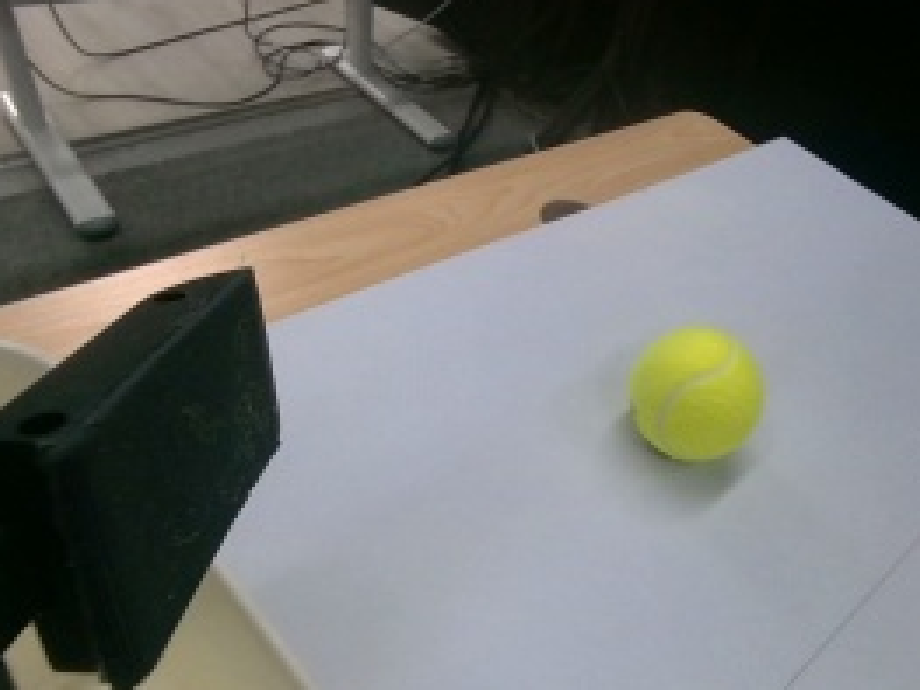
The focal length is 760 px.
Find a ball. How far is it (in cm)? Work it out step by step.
Pixel: (694, 390)
Opposite edges: (627, 395), (764, 395)
Size in the image = 764 − 627 = 137 px
Physical size ≈ 6.5 cm
Depth = focal length × physical size ÷ size in the image = 760 × 6.5 ÷ 137 = 36.1 cm
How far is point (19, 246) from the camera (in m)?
1.32
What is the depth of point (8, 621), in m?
0.06
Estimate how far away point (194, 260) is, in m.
0.45
